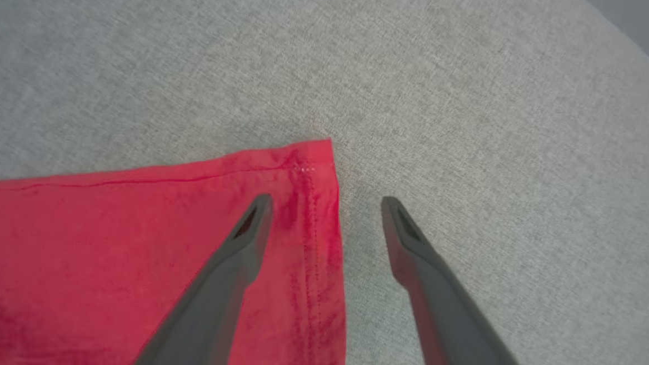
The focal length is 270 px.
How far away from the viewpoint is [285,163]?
0.126 meters

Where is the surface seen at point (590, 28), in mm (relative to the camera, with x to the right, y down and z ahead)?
(164, -95, 163)

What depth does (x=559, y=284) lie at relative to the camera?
15.4cm

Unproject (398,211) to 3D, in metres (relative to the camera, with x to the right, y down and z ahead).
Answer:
(0.026, 0.010, 0.096)

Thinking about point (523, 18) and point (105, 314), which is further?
point (523, 18)

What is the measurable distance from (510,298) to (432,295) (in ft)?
0.380

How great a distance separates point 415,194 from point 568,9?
15.2 centimetres

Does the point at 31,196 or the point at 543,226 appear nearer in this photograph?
the point at 31,196

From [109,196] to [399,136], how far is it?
14.0 cm

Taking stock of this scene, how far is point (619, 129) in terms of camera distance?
6.35 inches

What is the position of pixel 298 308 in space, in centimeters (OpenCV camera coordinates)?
(-1.3, 6.0, 13.2)

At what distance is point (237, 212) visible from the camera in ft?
0.411

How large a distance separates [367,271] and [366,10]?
0.430 ft

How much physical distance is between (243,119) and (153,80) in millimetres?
45

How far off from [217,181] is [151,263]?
48 mm

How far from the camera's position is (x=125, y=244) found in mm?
121

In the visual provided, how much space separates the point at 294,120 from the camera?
0.429 ft

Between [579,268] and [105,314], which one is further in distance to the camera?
[579,268]

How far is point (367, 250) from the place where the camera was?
138 millimetres

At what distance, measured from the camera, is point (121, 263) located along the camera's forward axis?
4.76 inches

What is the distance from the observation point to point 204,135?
0.126 metres
